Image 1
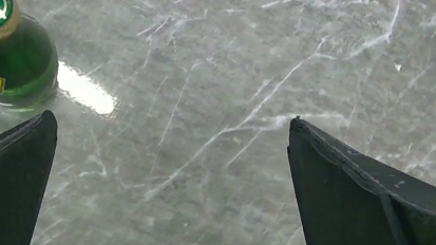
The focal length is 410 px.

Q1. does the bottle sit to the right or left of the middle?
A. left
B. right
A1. A

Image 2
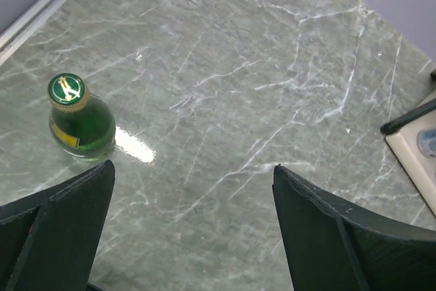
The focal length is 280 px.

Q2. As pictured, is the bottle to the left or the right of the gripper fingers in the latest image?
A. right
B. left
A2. B

